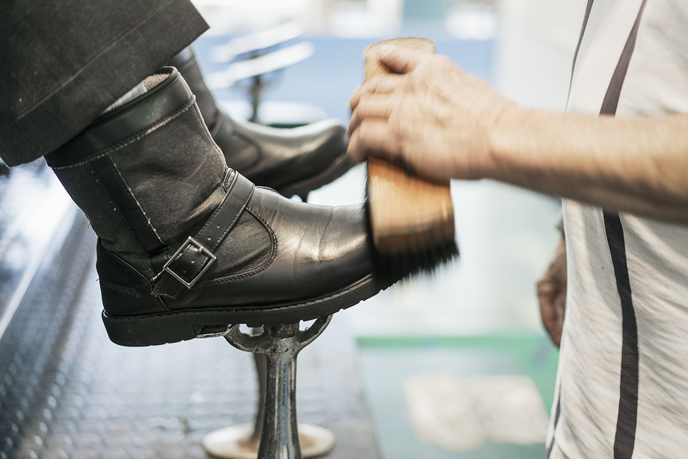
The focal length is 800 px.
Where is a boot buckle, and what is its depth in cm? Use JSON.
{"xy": [178, 256], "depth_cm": 79.2}
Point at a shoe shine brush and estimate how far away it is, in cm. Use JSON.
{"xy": [407, 198], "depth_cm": 68.8}
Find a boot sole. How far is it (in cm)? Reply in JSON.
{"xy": [232, 316], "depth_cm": 83.1}
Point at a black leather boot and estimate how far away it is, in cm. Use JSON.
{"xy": [203, 230], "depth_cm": 80.5}
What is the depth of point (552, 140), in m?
0.632
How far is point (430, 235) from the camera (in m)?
0.694
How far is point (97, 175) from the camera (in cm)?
75.8
